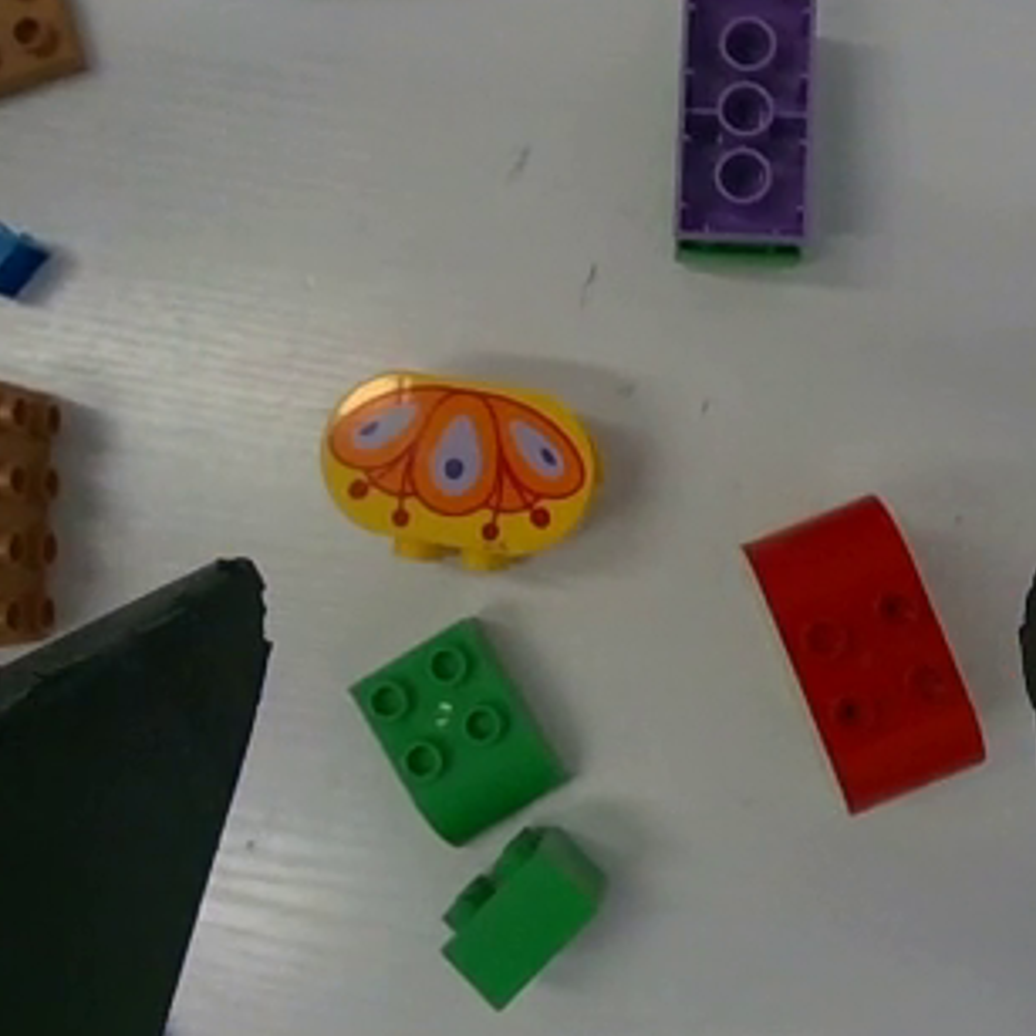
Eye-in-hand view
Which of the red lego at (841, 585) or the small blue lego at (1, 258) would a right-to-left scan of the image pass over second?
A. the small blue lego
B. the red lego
A

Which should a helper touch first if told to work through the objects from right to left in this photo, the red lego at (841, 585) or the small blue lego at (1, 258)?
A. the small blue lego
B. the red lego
B

